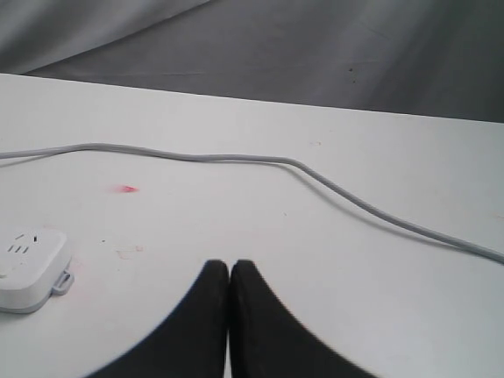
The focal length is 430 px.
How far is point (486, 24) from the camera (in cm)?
106.7
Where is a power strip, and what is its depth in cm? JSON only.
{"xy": [3, 267], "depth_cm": 33.1}
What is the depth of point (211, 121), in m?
0.630
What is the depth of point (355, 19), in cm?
112.2
